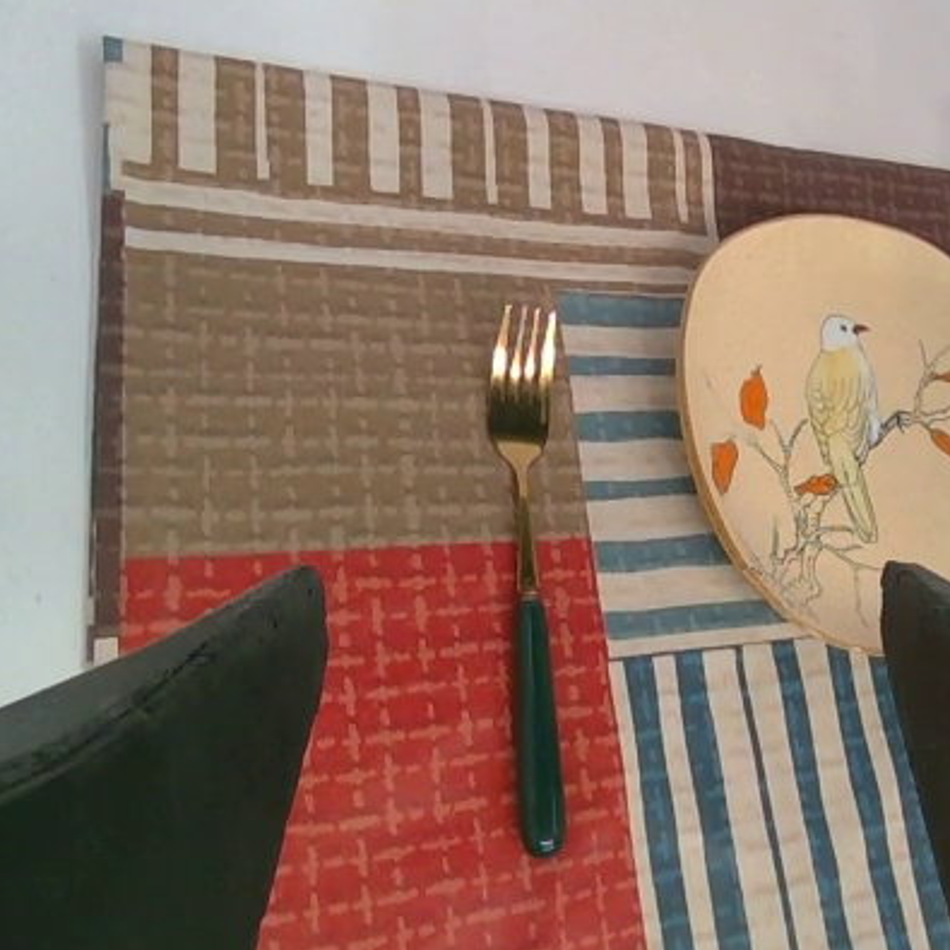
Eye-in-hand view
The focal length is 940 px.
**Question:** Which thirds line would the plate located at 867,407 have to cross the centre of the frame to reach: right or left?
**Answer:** left

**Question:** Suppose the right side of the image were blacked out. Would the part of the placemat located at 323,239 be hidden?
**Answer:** no

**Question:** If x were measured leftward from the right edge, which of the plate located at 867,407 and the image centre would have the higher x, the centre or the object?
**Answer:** the centre

